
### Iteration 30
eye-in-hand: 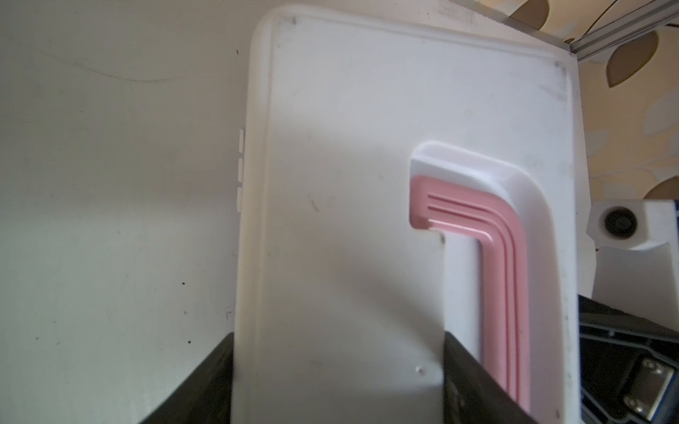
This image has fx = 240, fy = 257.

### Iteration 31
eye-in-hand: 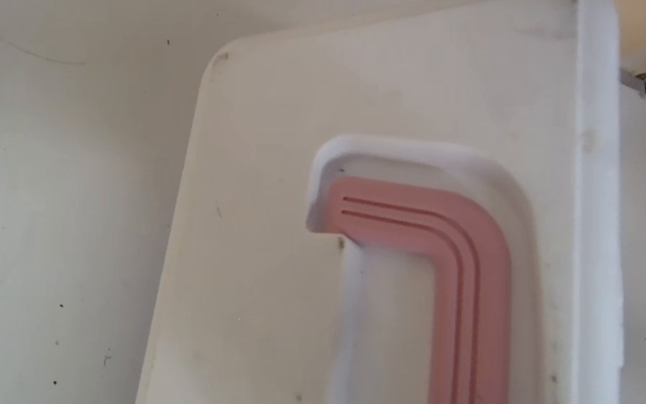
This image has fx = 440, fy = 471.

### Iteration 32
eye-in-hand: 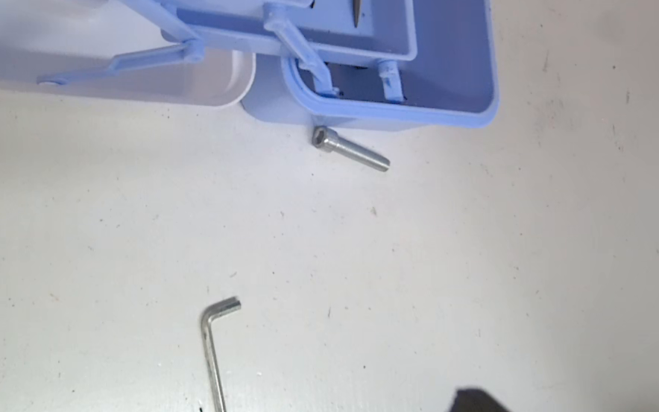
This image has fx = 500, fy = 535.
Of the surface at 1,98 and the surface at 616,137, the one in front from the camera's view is the surface at 1,98.
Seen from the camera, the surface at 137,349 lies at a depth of 26.4 cm.
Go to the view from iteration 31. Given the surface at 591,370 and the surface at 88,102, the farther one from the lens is the surface at 88,102.
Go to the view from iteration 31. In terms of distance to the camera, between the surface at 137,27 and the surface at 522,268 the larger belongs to the surface at 137,27.
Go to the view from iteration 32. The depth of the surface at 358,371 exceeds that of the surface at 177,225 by 6.9 cm.
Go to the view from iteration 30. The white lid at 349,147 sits 8.2 cm from the camera.
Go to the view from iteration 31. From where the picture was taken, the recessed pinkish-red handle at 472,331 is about 11.2 cm away.
